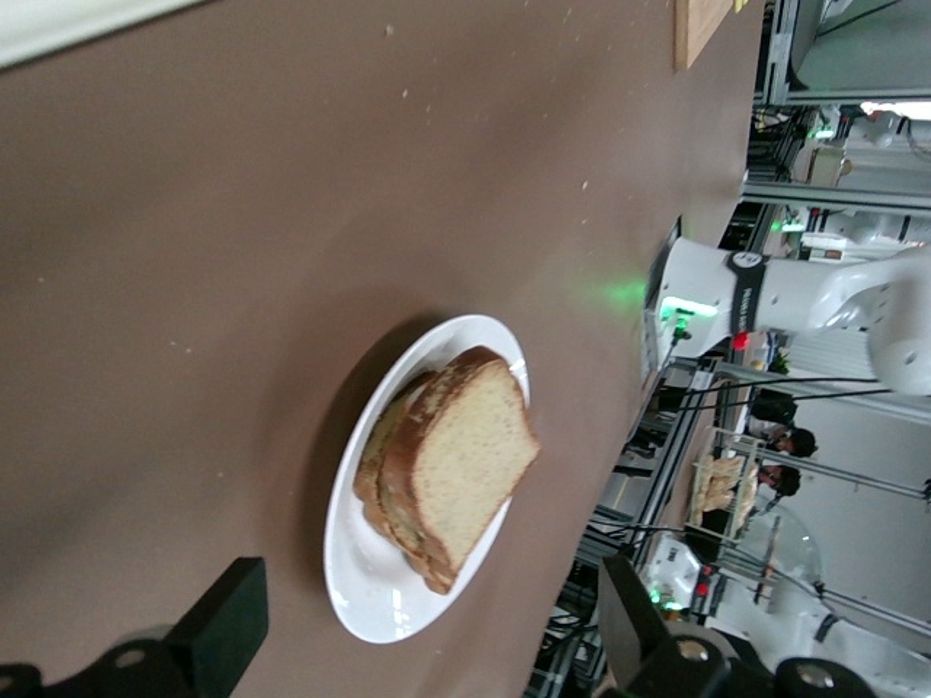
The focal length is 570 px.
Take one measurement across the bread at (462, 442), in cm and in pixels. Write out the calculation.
True size ≈ 13.6 cm
Opposite edges: (396, 545), (510, 370)
Apparent size = √((510 − 396)² + (545 − 370)²) = 209 px
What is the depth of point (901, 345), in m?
0.701
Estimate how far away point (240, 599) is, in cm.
13.4
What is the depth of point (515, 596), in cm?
64.0
